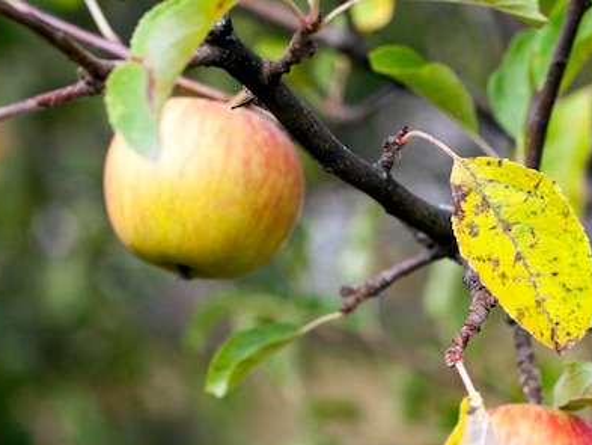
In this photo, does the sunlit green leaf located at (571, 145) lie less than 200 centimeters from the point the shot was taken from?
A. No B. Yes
B.
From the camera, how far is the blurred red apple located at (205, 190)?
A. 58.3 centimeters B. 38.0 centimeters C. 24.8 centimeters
A.
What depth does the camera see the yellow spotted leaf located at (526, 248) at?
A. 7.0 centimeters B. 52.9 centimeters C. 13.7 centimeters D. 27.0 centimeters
B.
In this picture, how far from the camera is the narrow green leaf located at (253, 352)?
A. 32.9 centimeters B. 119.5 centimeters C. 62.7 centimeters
C.
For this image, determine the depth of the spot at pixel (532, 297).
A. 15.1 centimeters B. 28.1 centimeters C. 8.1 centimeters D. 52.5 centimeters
D.
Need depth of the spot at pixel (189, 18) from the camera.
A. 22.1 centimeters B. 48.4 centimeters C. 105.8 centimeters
B.
